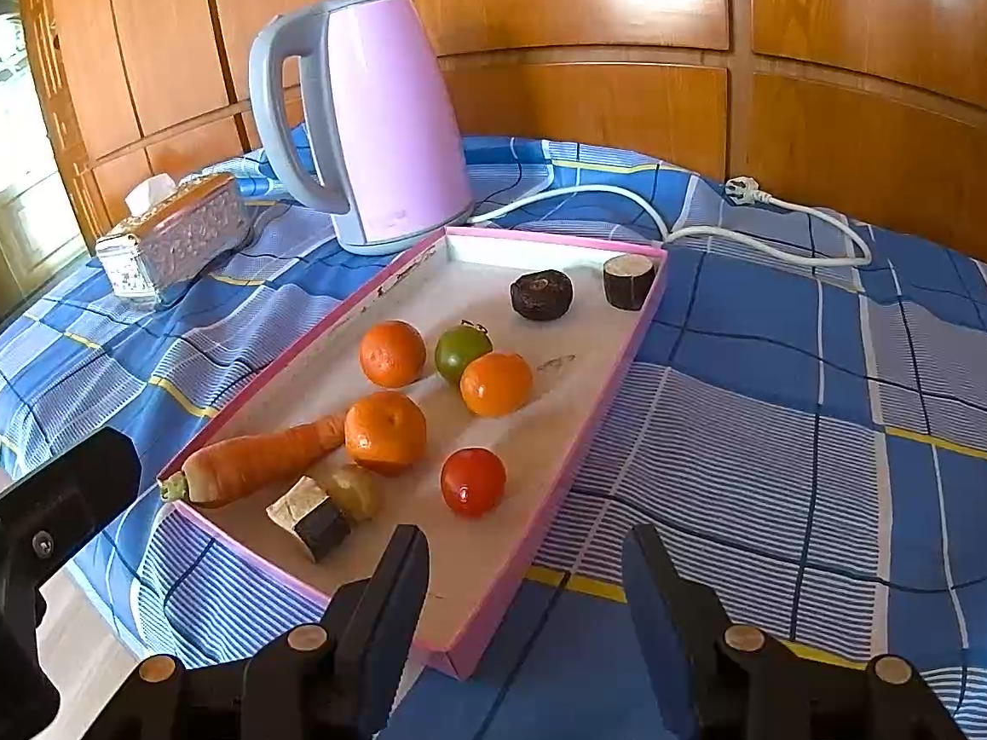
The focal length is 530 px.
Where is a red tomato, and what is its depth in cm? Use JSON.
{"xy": [474, 482], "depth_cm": 22.1}
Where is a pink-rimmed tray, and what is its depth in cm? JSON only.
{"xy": [604, 399], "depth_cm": 25.5}
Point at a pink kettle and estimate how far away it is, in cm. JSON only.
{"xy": [374, 126], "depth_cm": 38.7}
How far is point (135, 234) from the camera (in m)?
0.420
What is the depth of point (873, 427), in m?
0.256
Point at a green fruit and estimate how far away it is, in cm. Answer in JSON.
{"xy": [461, 352], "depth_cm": 28.3}
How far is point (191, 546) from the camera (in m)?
0.228
